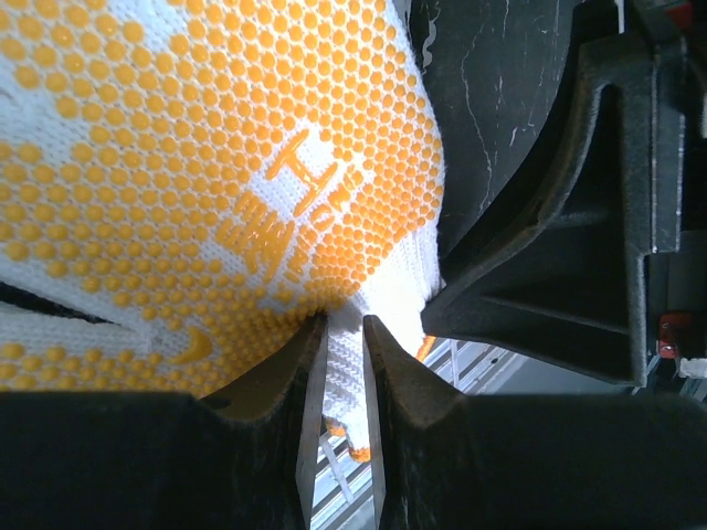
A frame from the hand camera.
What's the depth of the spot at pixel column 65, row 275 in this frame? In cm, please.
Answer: 8.8 centimeters
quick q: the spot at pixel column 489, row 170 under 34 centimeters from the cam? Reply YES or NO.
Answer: YES
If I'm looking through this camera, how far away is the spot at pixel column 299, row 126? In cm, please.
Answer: 10.9 centimeters
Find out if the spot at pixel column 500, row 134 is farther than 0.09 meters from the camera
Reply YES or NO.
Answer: YES
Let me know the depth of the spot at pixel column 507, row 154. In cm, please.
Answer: 20.1 centimeters
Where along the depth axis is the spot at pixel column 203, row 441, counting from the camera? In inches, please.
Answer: 1.5 inches
